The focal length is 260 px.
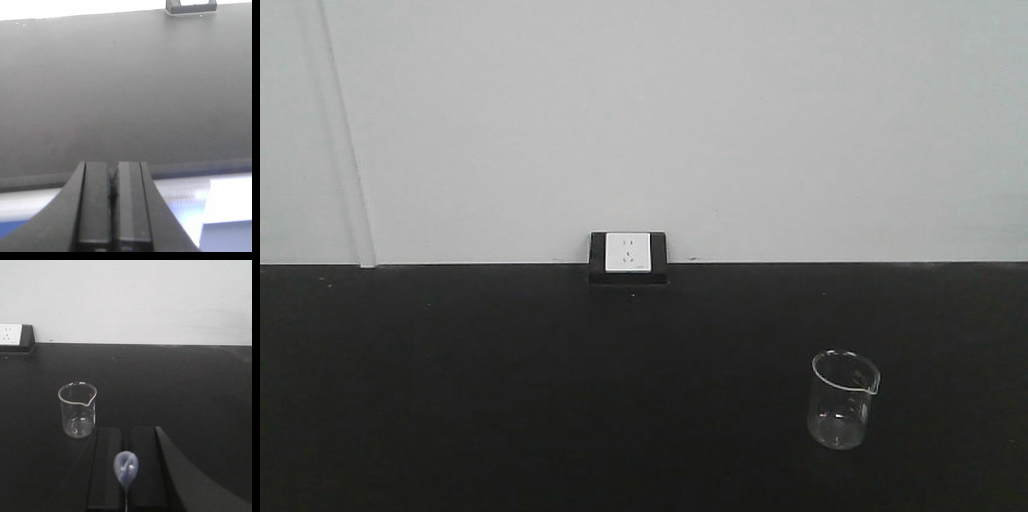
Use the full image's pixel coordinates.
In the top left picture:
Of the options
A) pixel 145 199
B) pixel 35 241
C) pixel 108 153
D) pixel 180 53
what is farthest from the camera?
pixel 180 53

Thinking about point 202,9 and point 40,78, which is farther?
point 202,9

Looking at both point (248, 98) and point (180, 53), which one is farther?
point (180, 53)

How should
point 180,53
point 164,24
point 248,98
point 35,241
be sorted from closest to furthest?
point 35,241 → point 248,98 → point 180,53 → point 164,24

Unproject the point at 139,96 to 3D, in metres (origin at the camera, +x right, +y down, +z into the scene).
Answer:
(0.022, -0.048, 0.425)

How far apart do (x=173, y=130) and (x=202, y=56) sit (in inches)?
10.34

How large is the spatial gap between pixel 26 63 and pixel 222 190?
46.4cm

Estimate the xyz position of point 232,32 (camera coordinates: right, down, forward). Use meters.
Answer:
(0.266, -0.233, 0.653)

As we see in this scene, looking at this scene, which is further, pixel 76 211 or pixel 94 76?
pixel 94 76

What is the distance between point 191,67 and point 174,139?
219mm

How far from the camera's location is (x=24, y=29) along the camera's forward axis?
0.790 m

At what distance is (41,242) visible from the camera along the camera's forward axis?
66 millimetres

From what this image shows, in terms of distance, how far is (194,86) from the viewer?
0.440 meters

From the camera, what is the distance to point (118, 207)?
87 millimetres

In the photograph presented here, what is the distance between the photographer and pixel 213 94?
0.415 meters

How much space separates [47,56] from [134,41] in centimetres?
21.5

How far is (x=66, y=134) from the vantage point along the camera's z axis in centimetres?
36.1

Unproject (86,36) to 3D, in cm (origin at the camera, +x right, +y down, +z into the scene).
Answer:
(-10.9, -24.7, 70.3)

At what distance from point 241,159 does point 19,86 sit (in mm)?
387

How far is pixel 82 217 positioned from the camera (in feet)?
0.278

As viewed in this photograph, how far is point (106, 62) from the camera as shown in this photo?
0.548 m

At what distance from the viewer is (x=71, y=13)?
38.46 inches

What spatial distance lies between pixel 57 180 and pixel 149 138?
0.414ft
